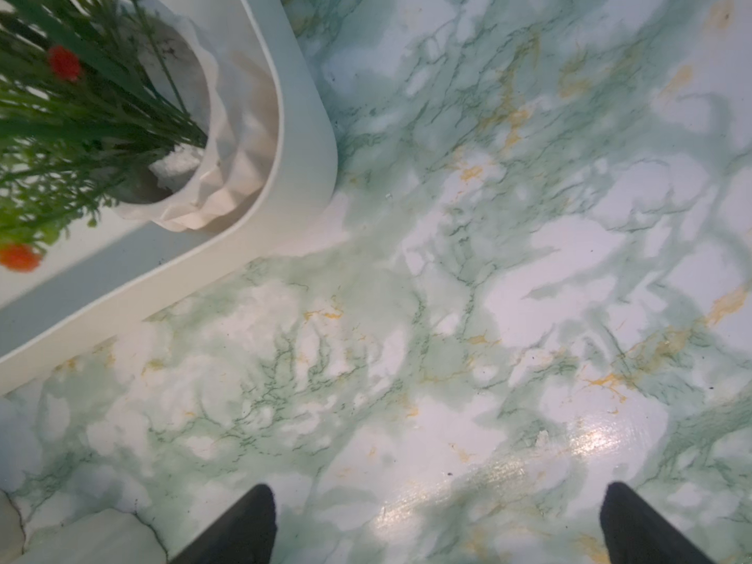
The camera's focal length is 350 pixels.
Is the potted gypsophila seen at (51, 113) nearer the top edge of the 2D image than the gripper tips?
Yes.
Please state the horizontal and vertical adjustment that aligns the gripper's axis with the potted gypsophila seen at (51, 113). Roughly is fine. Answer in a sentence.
It's 114 mm to the left and 89 mm up in the gripper's frame.
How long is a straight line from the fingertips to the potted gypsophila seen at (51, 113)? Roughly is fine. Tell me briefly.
About 155 mm straight-line.
